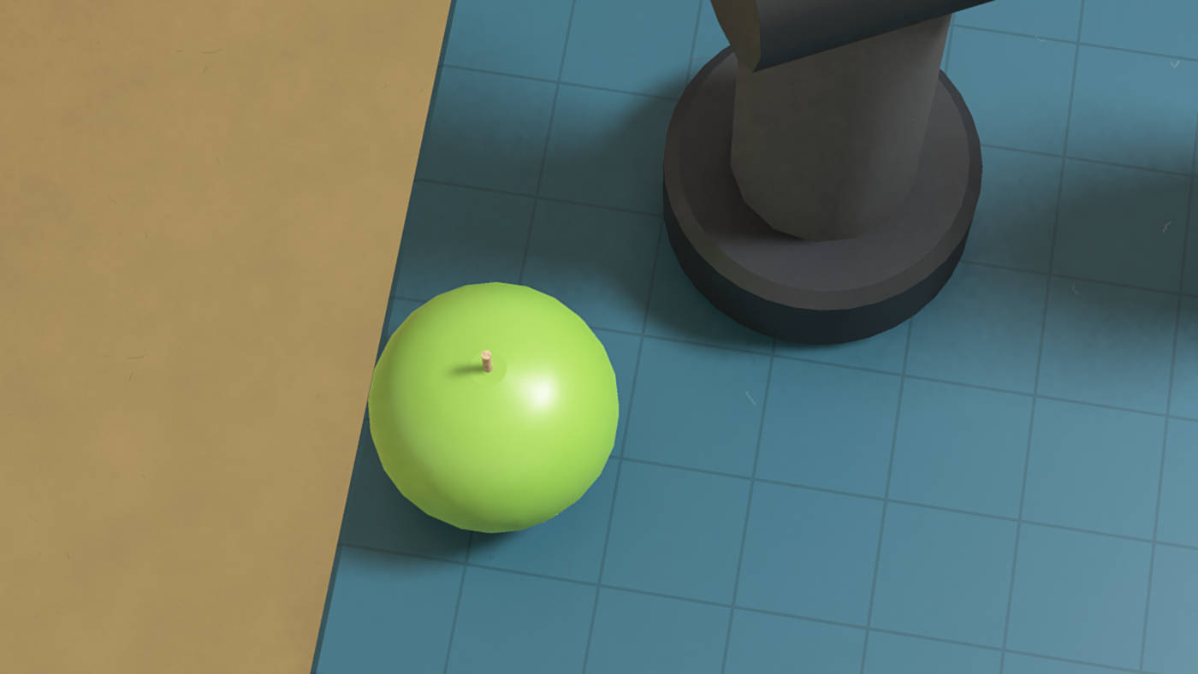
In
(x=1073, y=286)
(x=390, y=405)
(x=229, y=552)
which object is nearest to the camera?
(x=390, y=405)

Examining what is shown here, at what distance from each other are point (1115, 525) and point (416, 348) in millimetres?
201

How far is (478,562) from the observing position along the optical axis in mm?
787

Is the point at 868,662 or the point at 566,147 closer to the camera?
the point at 868,662

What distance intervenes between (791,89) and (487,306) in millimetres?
107

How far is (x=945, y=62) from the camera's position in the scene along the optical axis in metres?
0.839

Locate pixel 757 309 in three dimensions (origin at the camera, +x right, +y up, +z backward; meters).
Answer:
(0.044, 0.008, -0.789)

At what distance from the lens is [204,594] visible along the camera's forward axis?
1546 millimetres

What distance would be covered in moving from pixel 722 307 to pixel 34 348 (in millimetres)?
869

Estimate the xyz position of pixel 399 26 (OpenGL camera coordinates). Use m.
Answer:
(-0.117, 0.181, -1.667)

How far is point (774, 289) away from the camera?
2.553 feet

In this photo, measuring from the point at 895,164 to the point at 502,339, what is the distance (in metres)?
0.113

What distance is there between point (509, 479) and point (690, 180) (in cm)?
10.5

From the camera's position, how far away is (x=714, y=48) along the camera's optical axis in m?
0.841

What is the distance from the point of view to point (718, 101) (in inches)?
31.37

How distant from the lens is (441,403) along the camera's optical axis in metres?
0.740

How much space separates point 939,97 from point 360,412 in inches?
32.50

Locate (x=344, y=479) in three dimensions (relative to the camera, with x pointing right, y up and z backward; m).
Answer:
(-0.140, -0.078, -1.569)

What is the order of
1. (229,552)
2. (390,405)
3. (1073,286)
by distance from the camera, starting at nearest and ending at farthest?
(390,405) < (1073,286) < (229,552)

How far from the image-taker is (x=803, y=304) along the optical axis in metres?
0.778

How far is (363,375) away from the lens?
1590 mm

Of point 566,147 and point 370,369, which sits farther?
point 370,369

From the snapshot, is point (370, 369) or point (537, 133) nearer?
point (537, 133)
